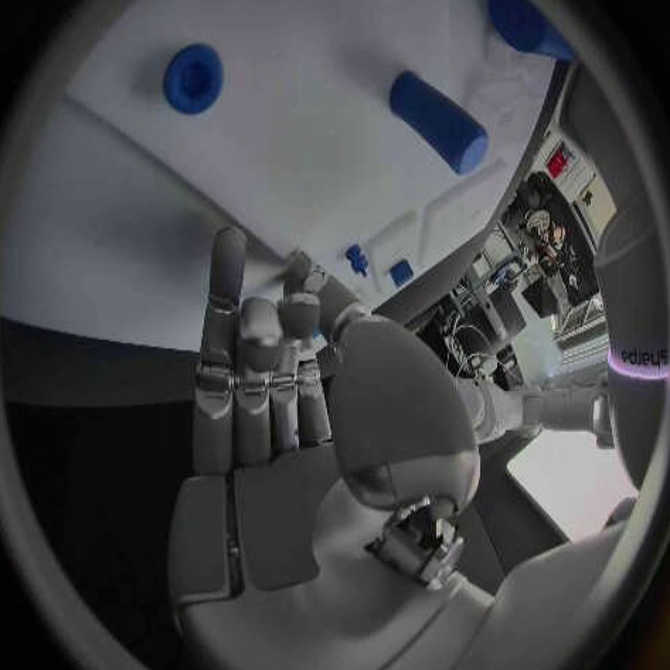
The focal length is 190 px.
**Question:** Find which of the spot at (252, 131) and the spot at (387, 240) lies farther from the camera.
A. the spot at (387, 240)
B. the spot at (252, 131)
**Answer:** A

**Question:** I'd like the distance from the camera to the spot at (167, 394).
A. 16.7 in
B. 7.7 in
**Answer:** B

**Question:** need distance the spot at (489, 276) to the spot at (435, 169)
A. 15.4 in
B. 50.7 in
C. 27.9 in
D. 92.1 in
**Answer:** B

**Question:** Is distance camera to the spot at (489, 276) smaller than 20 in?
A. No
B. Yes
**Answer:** A

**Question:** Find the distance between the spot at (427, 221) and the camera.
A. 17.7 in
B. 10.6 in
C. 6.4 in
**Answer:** C

